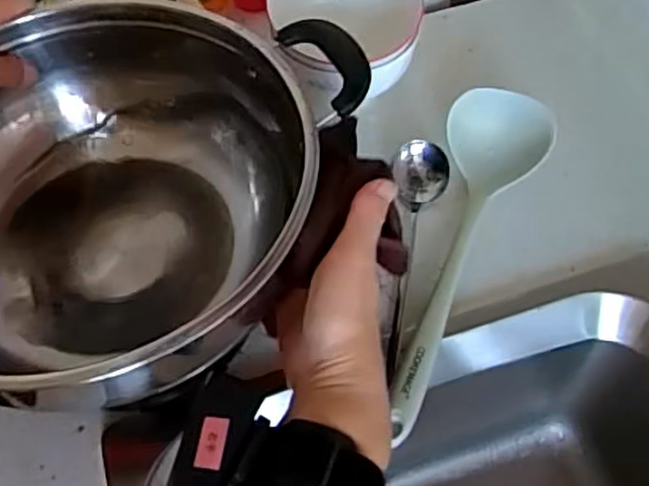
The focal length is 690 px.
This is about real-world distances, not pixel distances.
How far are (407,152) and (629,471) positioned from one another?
12.23 inches

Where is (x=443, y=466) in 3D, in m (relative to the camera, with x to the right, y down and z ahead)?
(0.105, 0.197, 0.607)

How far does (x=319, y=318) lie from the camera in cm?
34.8

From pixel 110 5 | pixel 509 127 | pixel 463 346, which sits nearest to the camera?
pixel 110 5

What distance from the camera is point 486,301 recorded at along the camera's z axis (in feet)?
1.672

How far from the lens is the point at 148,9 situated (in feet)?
1.480

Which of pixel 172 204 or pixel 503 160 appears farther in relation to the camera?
pixel 503 160

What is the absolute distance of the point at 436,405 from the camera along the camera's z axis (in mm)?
614

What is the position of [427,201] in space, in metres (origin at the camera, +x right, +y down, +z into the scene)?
(0.084, -0.034, 0.563)

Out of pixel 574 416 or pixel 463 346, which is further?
pixel 574 416

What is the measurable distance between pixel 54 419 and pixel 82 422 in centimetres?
2.0

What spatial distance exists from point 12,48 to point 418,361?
1.126 ft

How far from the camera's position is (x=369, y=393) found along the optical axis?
334 mm

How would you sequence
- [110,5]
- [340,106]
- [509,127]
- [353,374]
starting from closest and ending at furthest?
[353,374], [340,106], [110,5], [509,127]

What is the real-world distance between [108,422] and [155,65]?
0.818 feet

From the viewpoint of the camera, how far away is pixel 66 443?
46.6 centimetres

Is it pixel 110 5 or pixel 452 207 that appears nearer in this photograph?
pixel 110 5

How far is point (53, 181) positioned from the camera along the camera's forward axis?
0.499 metres

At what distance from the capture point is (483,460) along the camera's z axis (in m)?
0.614

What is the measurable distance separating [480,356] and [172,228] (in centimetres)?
23.7

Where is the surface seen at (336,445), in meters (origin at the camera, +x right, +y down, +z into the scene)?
(0.006, 0.092, 0.315)

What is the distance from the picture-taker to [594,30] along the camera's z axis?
2.103 feet

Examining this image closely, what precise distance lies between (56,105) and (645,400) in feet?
1.609
